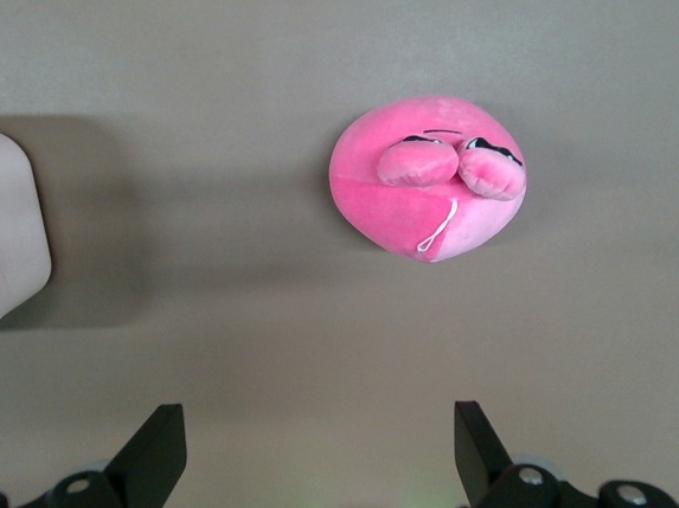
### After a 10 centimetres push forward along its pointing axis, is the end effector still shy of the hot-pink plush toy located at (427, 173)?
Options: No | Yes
Yes

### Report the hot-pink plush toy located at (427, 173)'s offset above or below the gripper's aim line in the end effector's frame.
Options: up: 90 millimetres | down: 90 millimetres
up: 90 millimetres

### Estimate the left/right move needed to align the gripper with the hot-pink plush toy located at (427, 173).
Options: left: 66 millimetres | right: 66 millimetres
right: 66 millimetres

